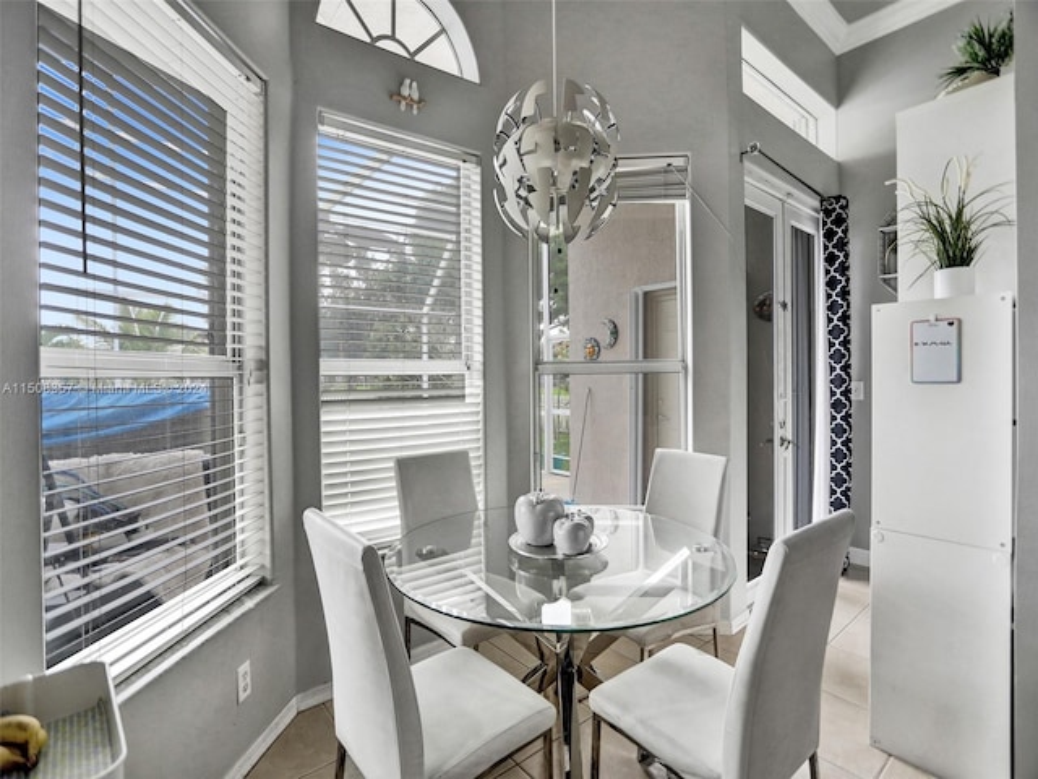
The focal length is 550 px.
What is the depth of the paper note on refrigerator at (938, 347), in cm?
177.1
